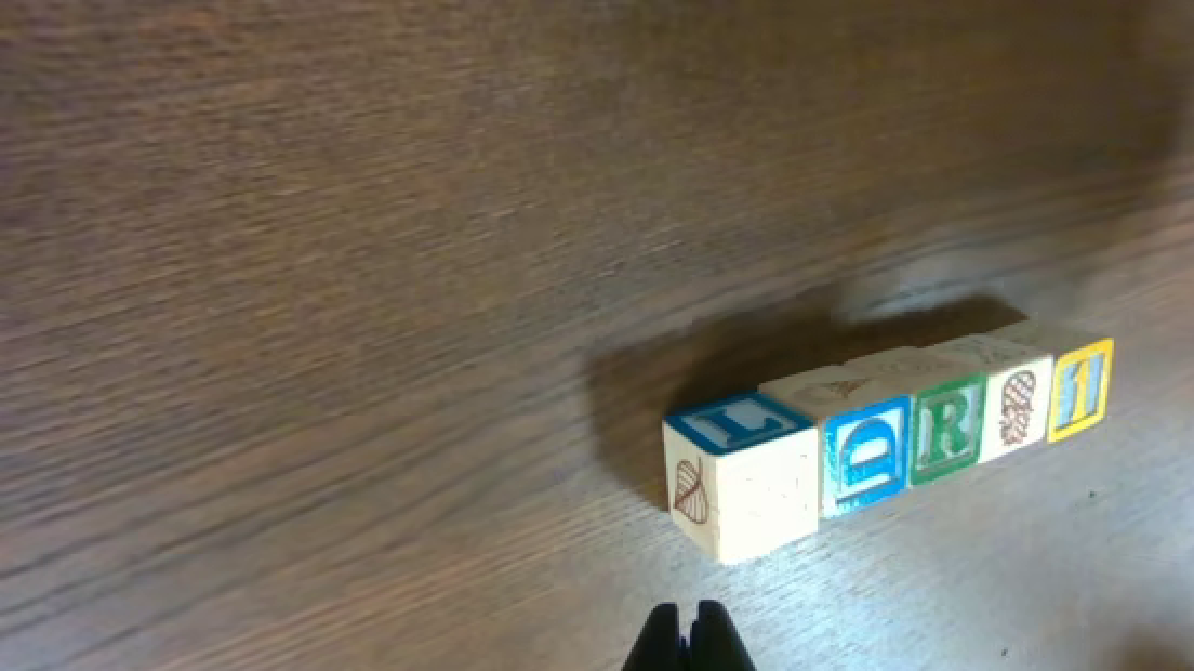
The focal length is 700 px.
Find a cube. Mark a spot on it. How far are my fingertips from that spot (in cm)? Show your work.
Where the fingertips would meet: at (686, 639), depth ≈ 9.5 cm
Cube: at (738, 442), depth ≈ 16.9 cm
Ahead = object depth − fingertip depth = 16.9 − 9.5 = 7.4 cm
Right of the fingertips ≈ 1.2 cm
Down from the fingertips ≈ -2.1 cm
Total distance = √(ahead² + right² + down²) = √(7.4² + 1.2² + (-2.1)²) = 7.8 cm
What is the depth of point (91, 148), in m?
0.117
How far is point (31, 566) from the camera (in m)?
0.129
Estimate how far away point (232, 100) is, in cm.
12.4
